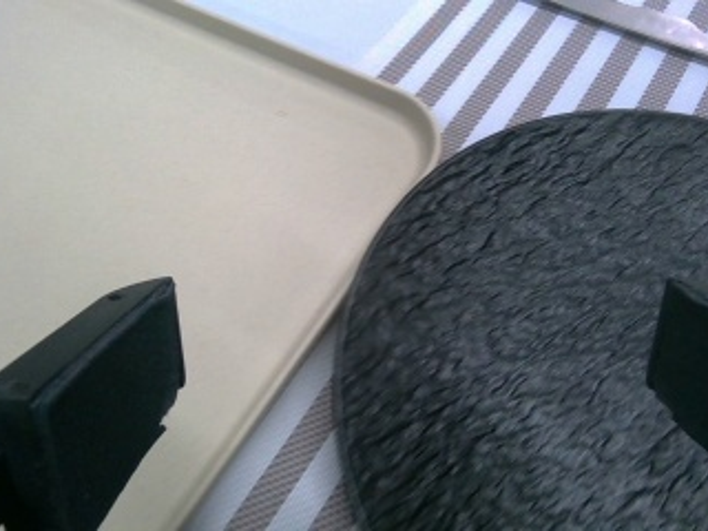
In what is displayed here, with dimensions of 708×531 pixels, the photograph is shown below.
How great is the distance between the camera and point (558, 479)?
0.461 ft

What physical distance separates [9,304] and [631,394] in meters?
0.237

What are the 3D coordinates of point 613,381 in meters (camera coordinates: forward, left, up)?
(0.152, -0.084, -0.038)

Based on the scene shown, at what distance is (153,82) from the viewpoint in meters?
0.250

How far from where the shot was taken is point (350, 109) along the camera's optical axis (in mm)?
227

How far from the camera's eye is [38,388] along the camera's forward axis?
0.192ft

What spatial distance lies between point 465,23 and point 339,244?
0.145 meters

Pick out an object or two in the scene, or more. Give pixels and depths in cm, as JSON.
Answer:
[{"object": "thin blade", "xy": [675, 34], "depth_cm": 22.9}, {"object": "black mat", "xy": [585, 321], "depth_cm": 16.1}]

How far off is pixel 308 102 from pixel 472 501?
0.183m

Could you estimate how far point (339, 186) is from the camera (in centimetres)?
20.9

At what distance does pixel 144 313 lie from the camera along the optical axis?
7.9 centimetres

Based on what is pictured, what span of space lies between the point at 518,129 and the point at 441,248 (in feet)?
0.196

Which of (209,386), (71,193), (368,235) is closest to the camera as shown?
(209,386)

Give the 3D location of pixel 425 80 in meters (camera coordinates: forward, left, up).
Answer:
(0.233, -0.035, 0.090)

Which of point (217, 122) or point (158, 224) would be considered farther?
point (217, 122)

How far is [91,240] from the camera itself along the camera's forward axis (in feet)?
0.690

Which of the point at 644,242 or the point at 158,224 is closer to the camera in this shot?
the point at 644,242

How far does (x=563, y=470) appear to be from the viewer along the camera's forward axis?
14.2 centimetres
